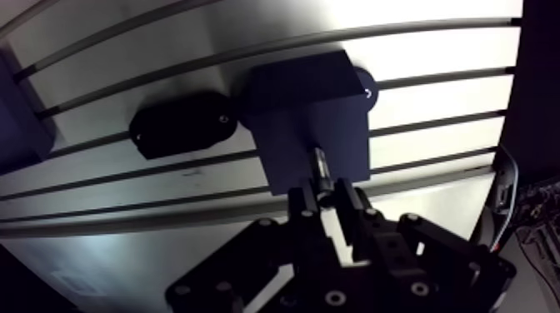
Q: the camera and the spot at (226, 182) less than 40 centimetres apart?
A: yes
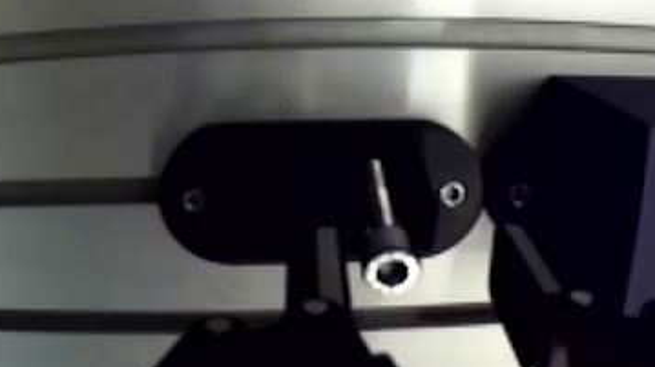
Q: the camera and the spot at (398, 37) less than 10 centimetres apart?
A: no
